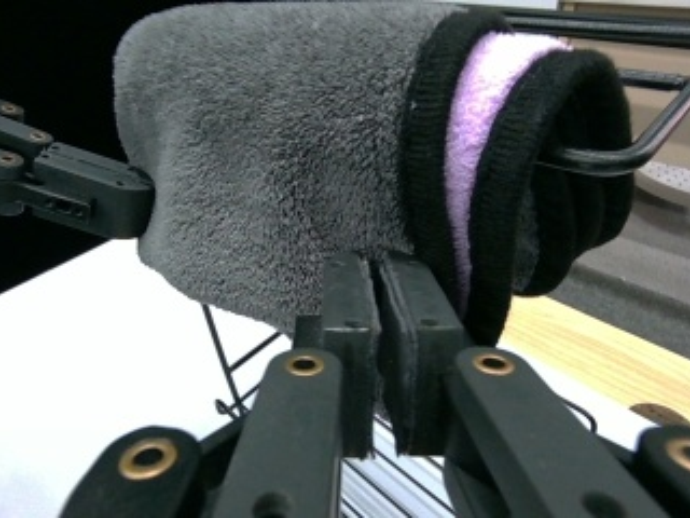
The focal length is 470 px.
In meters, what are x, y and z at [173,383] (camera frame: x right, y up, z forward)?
(-0.143, -0.104, 0.386)

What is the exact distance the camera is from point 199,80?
147mm

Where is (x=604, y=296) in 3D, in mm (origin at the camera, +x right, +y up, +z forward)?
(680, -99, 1242)

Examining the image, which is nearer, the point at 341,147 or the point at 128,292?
the point at 341,147

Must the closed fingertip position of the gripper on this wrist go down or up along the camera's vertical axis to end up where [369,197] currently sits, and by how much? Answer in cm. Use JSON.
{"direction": "up", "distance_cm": 2.5}

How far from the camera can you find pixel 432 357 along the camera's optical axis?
0.251 feet

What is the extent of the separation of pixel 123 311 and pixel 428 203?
0.422 meters

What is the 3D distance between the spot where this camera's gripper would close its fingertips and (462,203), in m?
0.033

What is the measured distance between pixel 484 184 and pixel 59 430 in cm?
38.3

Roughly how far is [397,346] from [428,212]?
0.048 m

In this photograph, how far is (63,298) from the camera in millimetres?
479

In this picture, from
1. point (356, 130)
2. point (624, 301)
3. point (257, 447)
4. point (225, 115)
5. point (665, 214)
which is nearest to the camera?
point (257, 447)

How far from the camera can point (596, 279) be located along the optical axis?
129.7cm

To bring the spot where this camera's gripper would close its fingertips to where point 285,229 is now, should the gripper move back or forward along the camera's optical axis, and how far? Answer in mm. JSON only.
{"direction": "forward", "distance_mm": 28}

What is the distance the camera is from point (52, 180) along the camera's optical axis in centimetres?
16.2

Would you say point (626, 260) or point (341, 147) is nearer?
point (341, 147)

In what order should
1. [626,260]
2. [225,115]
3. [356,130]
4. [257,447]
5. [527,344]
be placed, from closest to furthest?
[257,447]
[356,130]
[225,115]
[527,344]
[626,260]

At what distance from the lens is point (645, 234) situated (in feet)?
4.682

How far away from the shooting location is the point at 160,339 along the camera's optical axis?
1.396 ft

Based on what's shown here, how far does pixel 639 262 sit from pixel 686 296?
0.153 meters

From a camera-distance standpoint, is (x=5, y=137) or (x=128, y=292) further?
(x=128, y=292)

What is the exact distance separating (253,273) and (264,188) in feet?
0.090

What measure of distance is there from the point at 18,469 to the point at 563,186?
0.398m

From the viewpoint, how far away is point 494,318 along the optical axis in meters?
0.126

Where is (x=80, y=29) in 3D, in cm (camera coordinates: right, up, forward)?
(-65.9, 57.4, 114.0)

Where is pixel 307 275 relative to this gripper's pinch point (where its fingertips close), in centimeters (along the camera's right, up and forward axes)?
(-1.6, 0.4, 2.3)

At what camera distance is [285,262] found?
139mm
